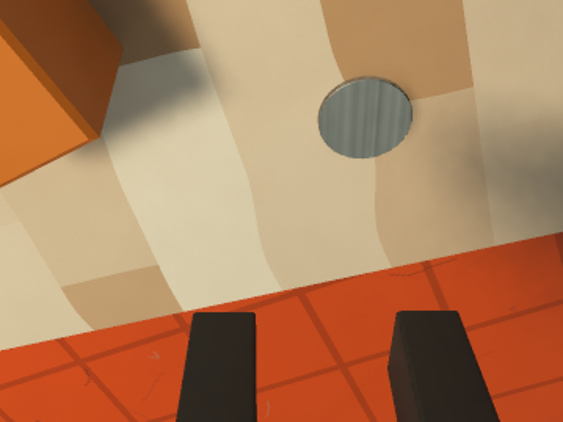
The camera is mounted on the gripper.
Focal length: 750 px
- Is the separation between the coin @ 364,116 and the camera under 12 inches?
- yes
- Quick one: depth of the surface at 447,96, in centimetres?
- 18.4 centimetres
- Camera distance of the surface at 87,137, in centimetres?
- 14.0 centimetres
